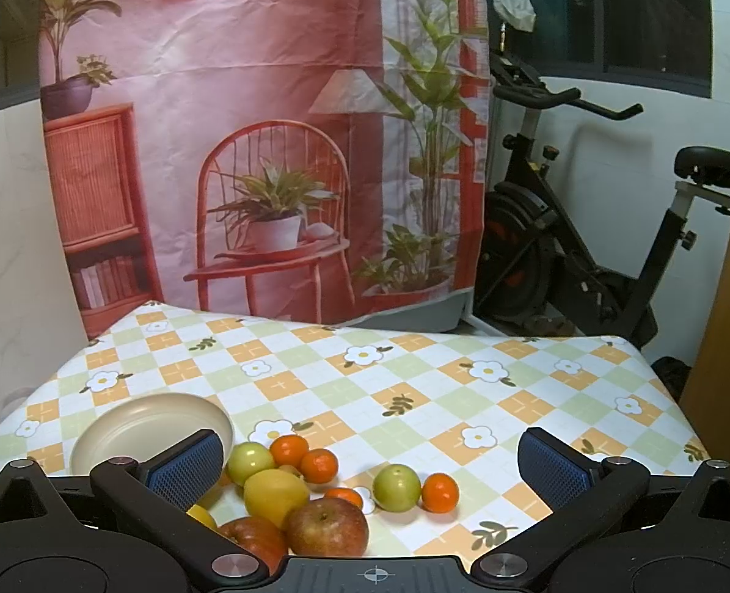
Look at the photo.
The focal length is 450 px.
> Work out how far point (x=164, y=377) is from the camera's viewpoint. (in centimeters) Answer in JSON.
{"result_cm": 60.7}
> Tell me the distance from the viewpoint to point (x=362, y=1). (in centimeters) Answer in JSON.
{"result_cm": 102.7}
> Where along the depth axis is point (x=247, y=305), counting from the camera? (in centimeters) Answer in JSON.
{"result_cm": 118.2}
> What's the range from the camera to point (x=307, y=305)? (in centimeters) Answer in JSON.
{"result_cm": 127.5}
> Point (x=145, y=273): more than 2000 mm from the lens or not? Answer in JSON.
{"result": false}
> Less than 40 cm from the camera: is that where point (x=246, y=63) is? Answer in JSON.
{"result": false}
